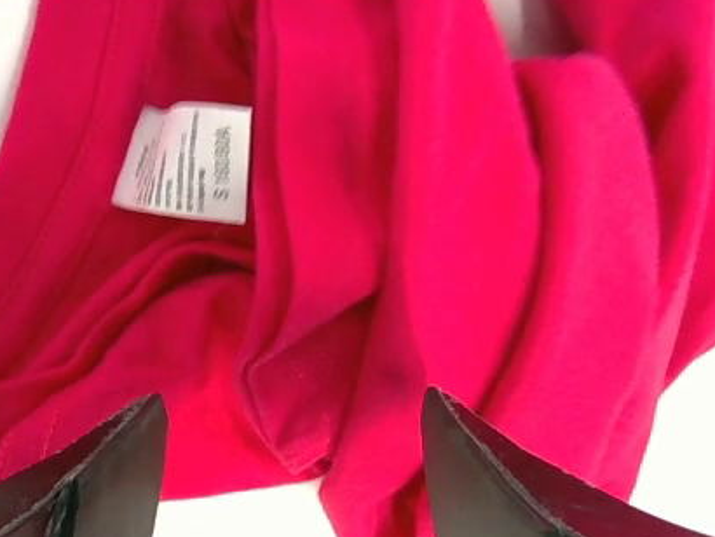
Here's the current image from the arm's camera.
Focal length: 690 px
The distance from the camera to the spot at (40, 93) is 15.1 cm.
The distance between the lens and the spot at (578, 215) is 15.6 cm.
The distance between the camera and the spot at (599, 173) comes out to 16.2 cm.
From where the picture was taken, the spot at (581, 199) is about 15.7 cm away.
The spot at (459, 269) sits 14.7 cm from the camera.
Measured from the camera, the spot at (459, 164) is 14.5 cm away.
